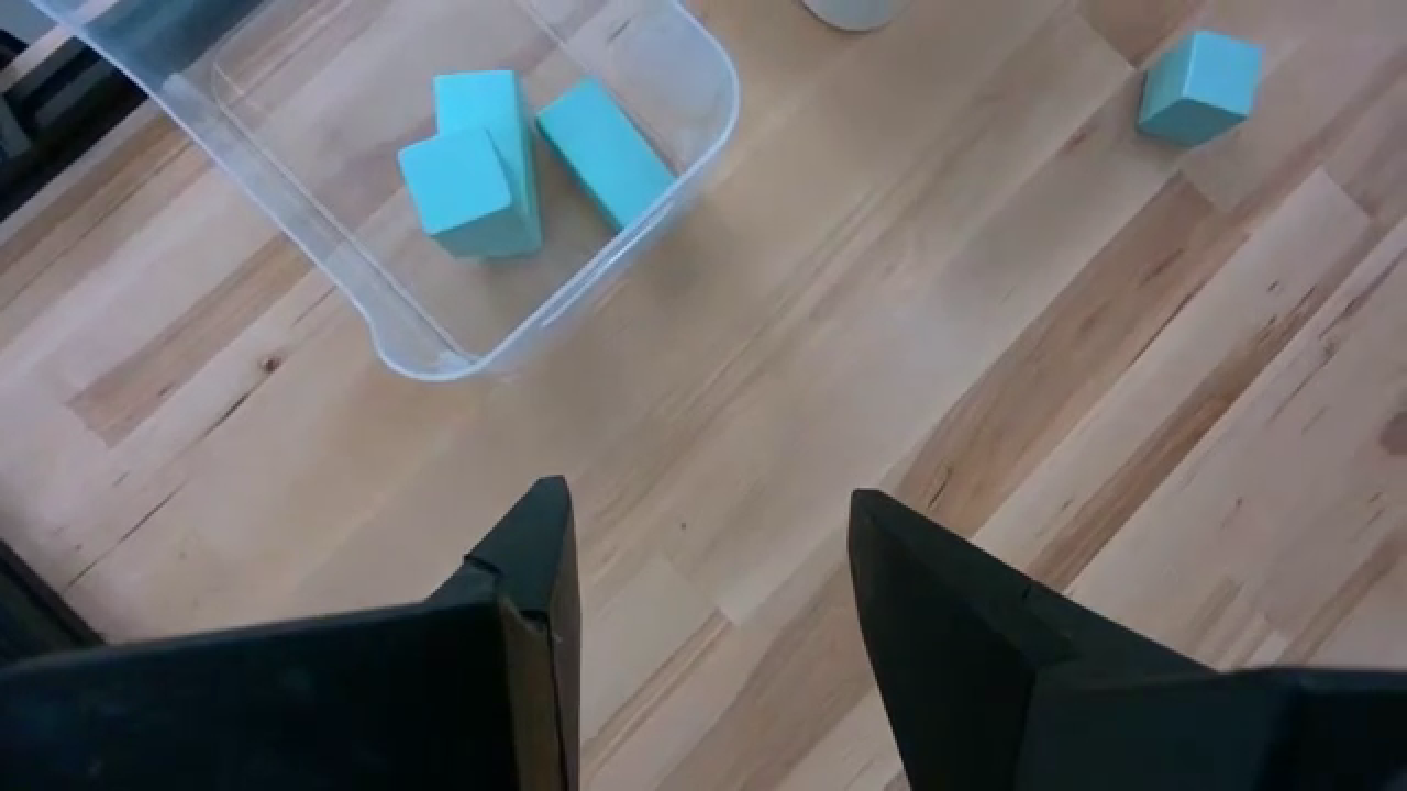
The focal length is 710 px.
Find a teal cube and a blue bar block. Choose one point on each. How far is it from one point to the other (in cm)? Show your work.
Teal cube: at (1199, 88), depth ≈ 28.4 cm
Blue bar block: at (607, 154), depth ≈ 26.7 cm
Offset in the image plane ≈ 23.8 cm
Depth offset = 28.4 - 26.7 = 1.7 cm
Distance = √(offset in the image plane² + depth offset²) = √(23.8² + 1.7²) = 23.9 cm
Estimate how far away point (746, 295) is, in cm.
29.6
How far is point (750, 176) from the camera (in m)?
0.299
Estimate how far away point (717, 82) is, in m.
0.299
